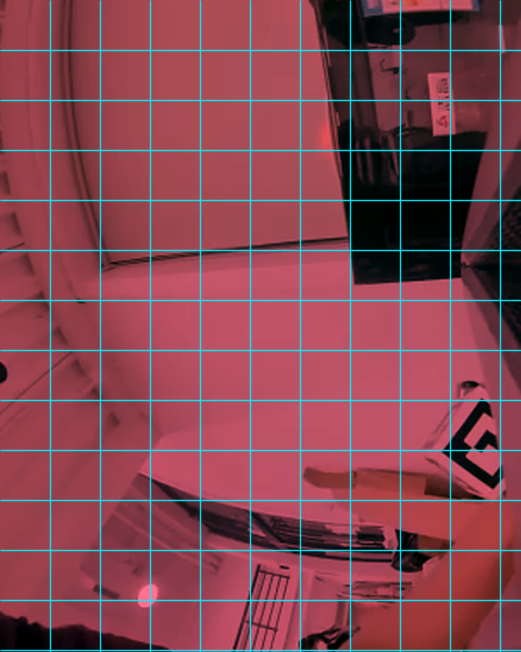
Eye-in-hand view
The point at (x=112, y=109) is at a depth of 1032 millimetres.
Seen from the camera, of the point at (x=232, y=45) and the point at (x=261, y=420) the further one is the point at (x=261, y=420).
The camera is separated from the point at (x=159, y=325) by 1369 millimetres.
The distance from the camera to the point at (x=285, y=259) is 919 millimetres.
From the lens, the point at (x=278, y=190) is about 926 millimetres away.
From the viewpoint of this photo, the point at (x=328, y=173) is 815 millimetres away.
